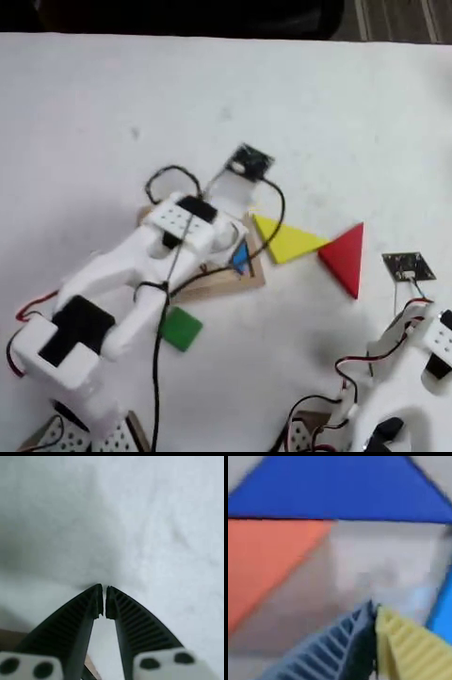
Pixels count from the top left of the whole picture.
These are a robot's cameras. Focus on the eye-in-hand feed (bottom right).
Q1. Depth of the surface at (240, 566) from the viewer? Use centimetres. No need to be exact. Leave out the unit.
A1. 12

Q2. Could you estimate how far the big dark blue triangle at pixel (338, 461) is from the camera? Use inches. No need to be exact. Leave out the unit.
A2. 4

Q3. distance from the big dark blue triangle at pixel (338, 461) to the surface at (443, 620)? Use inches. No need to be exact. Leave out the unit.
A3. 2

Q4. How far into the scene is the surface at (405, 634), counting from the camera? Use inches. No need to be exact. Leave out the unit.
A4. 4

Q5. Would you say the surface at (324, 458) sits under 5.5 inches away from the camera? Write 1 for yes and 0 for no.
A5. 1

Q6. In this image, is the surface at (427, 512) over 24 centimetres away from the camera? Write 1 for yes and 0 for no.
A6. 0

